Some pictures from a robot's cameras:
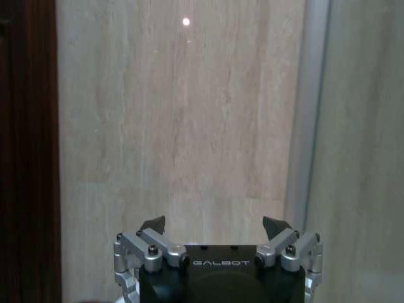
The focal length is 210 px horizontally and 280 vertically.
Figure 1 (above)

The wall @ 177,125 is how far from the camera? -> I'd say 0.431 metres.
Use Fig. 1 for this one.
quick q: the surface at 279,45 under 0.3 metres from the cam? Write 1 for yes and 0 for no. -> 0
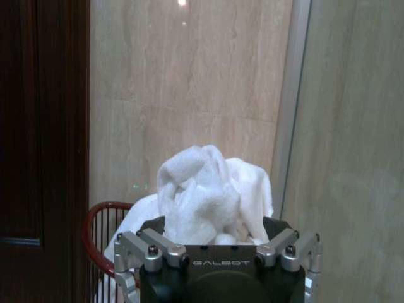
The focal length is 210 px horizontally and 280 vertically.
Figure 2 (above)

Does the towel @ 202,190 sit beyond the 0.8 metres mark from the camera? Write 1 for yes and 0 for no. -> 0
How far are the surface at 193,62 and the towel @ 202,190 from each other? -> About 0.286 metres apart.
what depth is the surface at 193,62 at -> 0.520 metres.
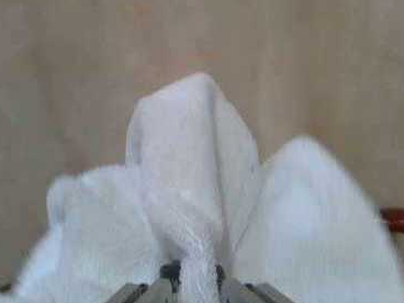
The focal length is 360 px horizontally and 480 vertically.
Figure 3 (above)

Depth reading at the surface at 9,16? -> It's roughly 0.260 metres from the lens.
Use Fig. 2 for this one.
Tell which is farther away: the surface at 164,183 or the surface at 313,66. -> The surface at 313,66, it's more distant.
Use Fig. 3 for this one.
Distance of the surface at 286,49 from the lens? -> Depth: 0.287 metres.
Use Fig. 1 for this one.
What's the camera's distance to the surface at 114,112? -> Close to 0.427 metres.
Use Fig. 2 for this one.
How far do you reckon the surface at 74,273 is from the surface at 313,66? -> Roughly 0.721 metres.
